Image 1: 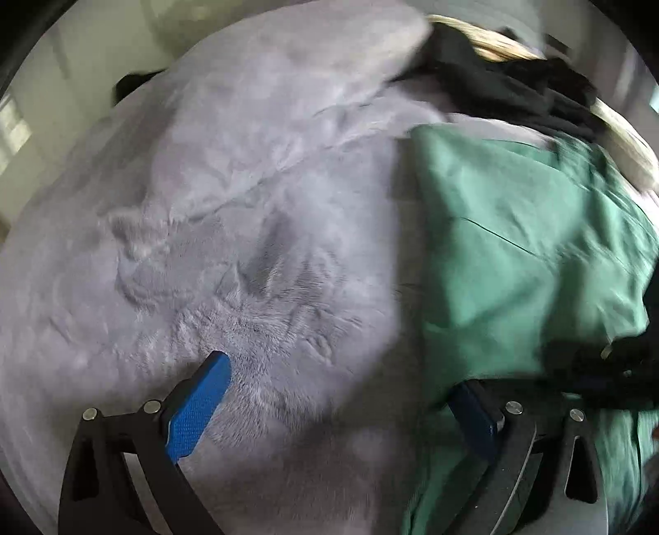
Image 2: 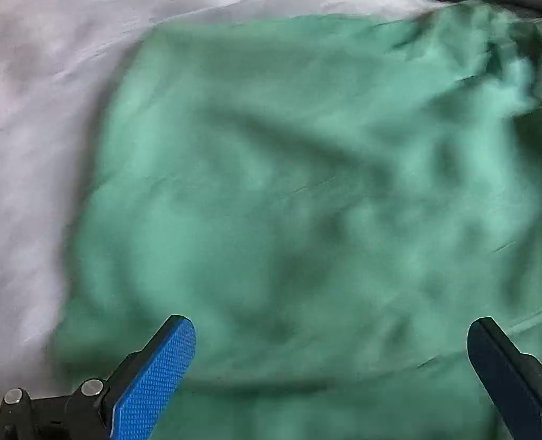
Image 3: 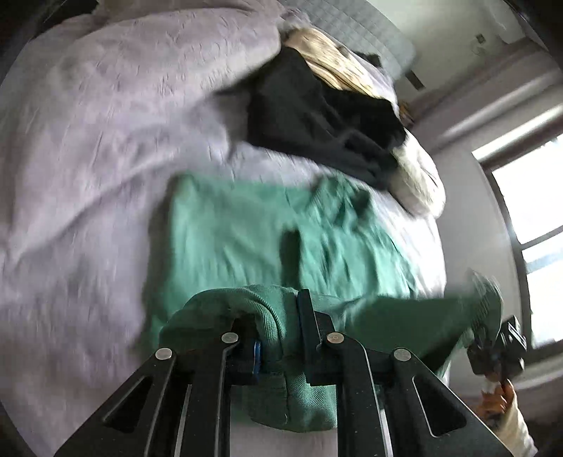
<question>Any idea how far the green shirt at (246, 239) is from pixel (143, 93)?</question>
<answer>~31.5 centimeters</answer>
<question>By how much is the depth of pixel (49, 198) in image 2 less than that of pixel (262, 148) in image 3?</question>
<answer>19.1 centimeters</answer>
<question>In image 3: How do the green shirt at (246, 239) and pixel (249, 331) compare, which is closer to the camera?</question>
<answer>pixel (249, 331)</answer>
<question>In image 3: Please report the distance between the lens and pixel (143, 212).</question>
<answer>~23.7 centimeters</answer>
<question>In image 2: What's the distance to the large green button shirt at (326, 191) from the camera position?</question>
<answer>~17.2 centimeters</answer>
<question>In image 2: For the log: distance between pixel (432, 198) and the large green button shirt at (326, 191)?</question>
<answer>~6.0 centimeters</answer>
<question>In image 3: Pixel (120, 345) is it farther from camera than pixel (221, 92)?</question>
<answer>no</answer>
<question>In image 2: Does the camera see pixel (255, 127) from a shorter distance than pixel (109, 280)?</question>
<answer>no</answer>
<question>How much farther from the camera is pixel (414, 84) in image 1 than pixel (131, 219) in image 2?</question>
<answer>16.4 centimeters</answer>
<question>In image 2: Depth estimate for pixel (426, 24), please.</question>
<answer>~22.0 centimeters</answer>
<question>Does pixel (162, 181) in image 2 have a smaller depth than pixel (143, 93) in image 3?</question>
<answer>yes</answer>
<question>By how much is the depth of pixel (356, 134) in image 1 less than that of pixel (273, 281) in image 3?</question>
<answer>7.6 centimeters</answer>
